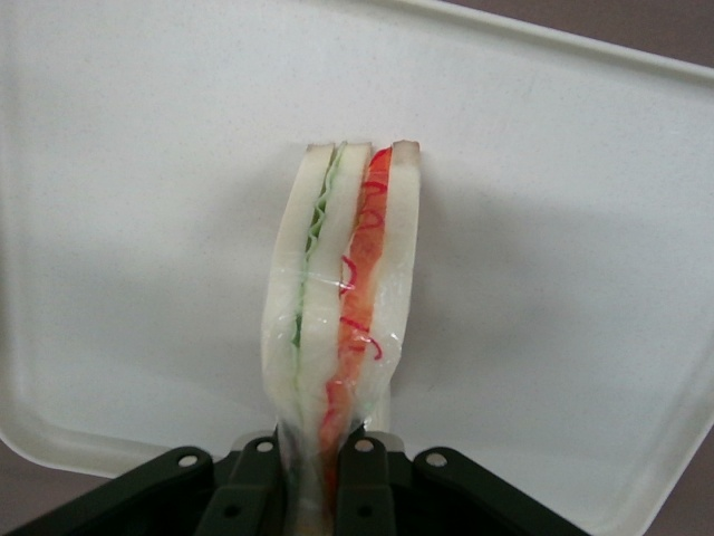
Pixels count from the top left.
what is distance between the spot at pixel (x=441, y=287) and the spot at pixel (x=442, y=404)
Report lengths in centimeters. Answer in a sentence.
The Euclidean distance from the spot at pixel (x=441, y=287) to the spot at pixel (x=442, y=404) measures 7.0 cm.
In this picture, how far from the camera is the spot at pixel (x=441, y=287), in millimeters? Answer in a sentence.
Along the camera's viewing axis, the spot at pixel (x=441, y=287) is 213 mm out.
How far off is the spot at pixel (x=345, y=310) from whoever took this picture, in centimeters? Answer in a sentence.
The spot at pixel (x=345, y=310) has a depth from the camera of 13.2 cm.
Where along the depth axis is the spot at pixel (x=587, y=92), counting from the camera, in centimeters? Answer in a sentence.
The distance between the lens and the spot at pixel (x=587, y=92) is 18.1 cm.
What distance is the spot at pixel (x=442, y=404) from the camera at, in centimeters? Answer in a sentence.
From the viewpoint of this photo, the spot at pixel (x=442, y=404) is 23.7 cm away.
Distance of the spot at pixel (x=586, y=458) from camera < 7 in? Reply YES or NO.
NO
